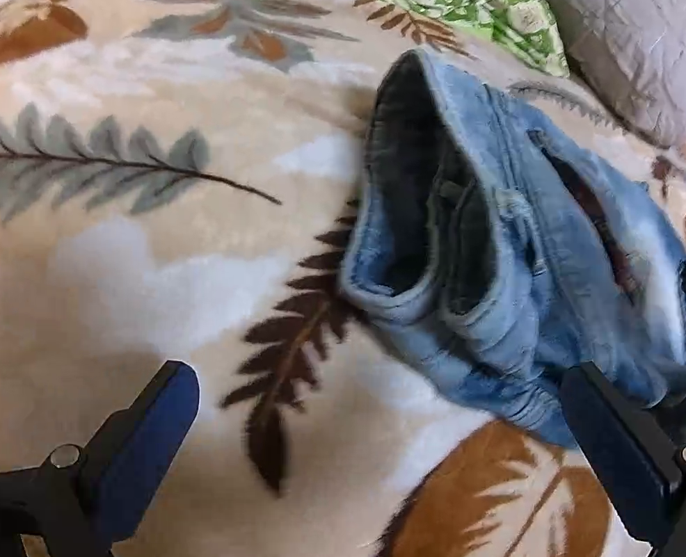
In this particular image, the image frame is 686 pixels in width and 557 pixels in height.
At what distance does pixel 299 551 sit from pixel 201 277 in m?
0.11

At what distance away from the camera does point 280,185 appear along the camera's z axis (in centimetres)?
19.3

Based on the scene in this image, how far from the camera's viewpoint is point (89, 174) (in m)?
0.16

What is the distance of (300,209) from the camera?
7.54 inches

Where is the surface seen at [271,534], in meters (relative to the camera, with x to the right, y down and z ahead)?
(-0.026, 0.088, 0.126)

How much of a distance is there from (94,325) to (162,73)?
5.78 inches

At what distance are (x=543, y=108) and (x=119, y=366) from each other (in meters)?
0.44

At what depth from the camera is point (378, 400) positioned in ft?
0.53

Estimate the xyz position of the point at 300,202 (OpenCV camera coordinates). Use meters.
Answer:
(-0.020, -0.035, 0.193)

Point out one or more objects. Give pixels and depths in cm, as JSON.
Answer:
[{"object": "leaf-print blanket", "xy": [30, 217], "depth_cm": 13.8}]

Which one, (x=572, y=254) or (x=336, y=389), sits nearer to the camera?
(x=336, y=389)

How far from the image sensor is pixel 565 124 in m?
0.39

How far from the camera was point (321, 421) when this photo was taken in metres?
0.15

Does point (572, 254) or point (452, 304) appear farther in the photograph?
point (572, 254)

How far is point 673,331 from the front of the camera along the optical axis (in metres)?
0.26

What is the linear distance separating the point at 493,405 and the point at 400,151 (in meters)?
0.14

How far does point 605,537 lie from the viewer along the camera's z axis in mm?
163

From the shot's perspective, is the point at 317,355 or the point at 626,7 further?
the point at 626,7
